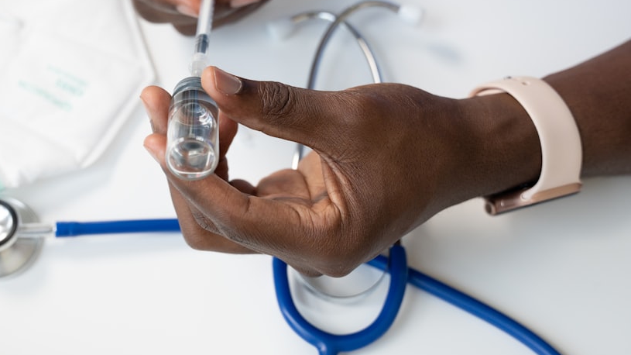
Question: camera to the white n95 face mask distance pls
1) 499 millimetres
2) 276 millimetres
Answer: 1

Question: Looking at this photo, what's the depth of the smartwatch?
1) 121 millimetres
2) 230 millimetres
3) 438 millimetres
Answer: 3

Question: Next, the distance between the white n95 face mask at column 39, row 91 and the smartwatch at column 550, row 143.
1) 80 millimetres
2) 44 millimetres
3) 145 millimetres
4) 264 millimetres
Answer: 4

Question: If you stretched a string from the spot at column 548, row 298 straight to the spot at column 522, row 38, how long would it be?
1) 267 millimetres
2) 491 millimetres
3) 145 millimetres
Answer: 3

